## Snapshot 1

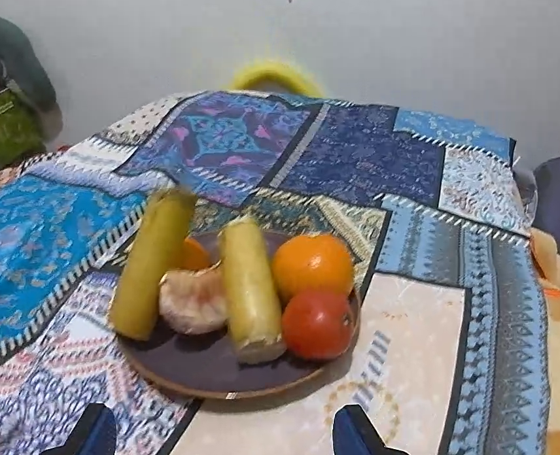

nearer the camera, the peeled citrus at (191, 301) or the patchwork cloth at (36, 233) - the peeled citrus
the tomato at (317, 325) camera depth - 24.7 centimetres
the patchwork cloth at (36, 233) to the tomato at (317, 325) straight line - 31.3 centimetres
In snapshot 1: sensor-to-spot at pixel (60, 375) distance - 25.6 centimetres
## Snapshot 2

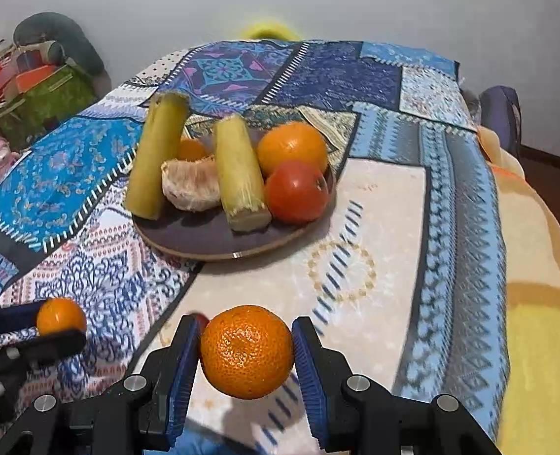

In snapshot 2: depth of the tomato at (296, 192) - 21.8 centimetres
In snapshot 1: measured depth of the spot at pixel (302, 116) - 63.6 centimetres
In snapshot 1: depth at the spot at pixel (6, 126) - 129.7 centimetres
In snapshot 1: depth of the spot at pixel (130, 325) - 25.6 centimetres
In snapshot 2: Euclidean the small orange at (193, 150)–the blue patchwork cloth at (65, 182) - 19.4 centimetres
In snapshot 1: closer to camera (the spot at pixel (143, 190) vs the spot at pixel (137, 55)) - the spot at pixel (143, 190)
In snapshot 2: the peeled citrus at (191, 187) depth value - 24.5 centimetres
